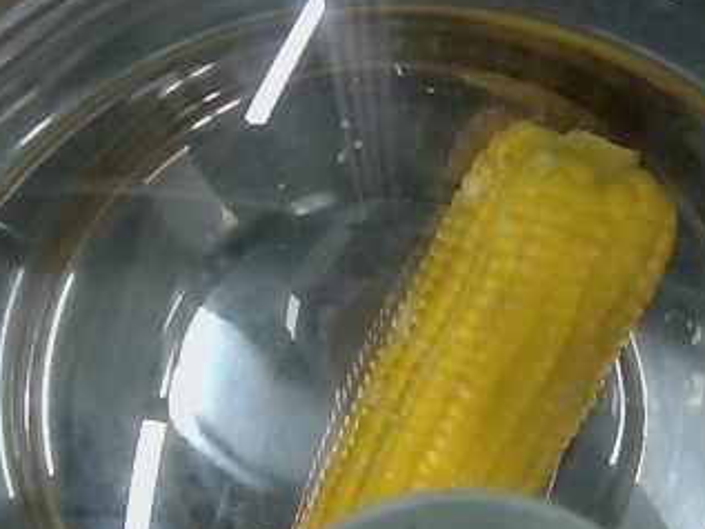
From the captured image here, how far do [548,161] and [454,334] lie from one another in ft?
0.14

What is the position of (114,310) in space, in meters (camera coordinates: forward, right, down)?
(0.268, -0.061, 0.012)

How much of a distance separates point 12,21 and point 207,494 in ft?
0.51

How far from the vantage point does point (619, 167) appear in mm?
219

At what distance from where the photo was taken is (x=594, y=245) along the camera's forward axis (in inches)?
8.46

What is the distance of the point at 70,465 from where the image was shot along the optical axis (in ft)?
0.88

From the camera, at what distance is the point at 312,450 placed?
0.29 meters

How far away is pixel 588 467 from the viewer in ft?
0.94

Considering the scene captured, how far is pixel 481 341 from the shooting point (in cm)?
22.1

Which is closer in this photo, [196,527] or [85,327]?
[85,327]

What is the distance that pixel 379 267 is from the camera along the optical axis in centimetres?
28.2

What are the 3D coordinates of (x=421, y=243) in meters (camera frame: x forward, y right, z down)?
(0.270, 0.018, -0.005)

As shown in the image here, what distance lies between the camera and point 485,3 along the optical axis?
0.19m

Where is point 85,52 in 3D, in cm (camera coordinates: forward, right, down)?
(18.1, -4.6, -3.6)

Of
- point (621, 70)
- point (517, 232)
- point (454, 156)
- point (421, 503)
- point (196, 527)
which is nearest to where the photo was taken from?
point (421, 503)

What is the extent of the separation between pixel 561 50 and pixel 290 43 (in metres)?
0.05

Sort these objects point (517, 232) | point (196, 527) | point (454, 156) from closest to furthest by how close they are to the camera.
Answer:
1. point (517, 232)
2. point (454, 156)
3. point (196, 527)

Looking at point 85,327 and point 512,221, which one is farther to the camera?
point 85,327

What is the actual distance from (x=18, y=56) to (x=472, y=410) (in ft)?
0.38

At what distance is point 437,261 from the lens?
235 mm

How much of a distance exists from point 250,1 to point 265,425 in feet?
0.46

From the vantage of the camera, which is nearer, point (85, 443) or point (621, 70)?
point (621, 70)

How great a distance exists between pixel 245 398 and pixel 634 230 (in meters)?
0.12
